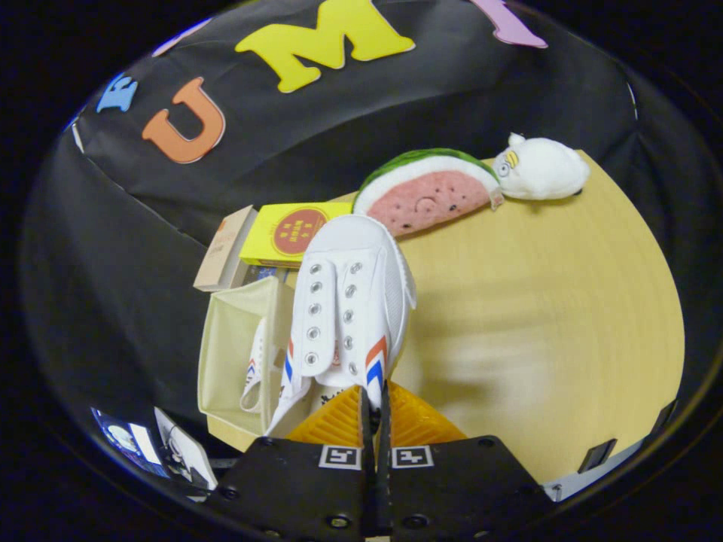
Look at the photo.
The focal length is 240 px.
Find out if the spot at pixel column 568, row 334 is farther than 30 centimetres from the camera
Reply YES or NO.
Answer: NO.
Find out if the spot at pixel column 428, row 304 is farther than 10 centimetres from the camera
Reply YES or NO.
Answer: YES.
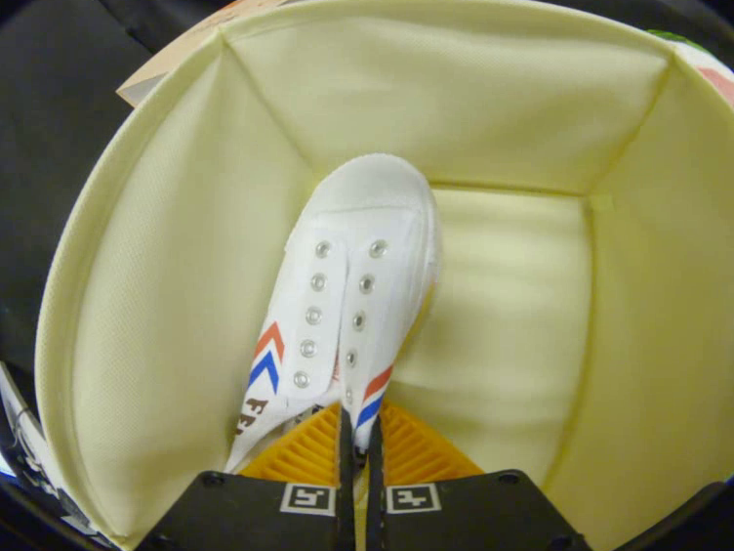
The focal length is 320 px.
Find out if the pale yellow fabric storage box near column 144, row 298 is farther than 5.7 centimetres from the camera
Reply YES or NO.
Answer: YES.
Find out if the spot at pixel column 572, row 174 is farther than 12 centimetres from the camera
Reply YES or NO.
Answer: YES.
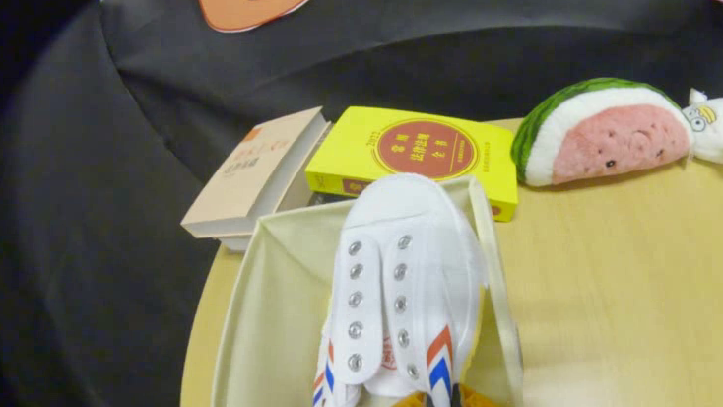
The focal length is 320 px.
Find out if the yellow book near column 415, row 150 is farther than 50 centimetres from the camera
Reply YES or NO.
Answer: NO.
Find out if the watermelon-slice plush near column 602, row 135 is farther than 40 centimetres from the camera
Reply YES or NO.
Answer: NO.
